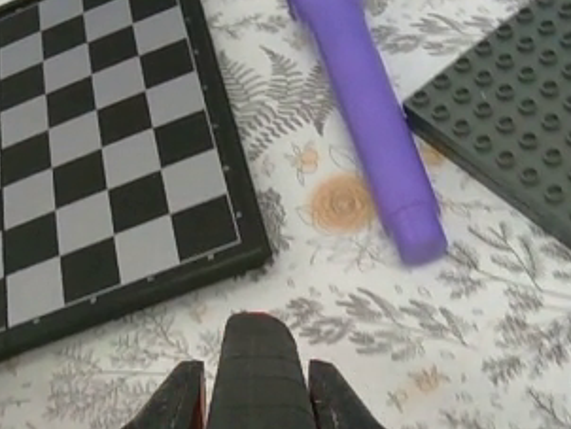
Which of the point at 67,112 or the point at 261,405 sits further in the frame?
the point at 67,112

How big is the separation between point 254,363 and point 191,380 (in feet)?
0.044

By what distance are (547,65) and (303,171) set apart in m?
0.146

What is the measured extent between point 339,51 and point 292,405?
0.353 metres

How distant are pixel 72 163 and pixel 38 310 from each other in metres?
0.105

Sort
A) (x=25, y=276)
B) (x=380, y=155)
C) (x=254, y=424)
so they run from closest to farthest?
1. (x=254, y=424)
2. (x=380, y=155)
3. (x=25, y=276)

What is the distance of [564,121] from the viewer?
0.391 metres

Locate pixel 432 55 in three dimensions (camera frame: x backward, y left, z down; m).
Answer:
(-0.471, -0.090, -0.097)

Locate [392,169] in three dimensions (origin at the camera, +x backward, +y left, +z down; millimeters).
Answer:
(-392, -55, -23)

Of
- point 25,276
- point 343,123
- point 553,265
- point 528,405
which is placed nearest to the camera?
point 528,405

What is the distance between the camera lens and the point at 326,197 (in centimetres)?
43.1

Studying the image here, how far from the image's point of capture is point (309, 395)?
124 millimetres

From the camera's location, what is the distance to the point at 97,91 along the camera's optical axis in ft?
1.658

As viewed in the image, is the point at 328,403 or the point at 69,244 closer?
the point at 328,403

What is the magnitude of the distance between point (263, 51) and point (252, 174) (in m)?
0.104

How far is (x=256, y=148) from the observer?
0.466 m

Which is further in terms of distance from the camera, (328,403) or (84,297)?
(84,297)

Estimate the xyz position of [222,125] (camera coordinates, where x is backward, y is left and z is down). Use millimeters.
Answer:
(-456, 38, -53)

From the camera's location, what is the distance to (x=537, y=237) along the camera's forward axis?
38.2cm

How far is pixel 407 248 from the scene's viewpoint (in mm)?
375

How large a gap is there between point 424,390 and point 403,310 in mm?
44

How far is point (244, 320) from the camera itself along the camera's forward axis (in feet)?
0.584

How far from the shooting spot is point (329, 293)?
0.394 m
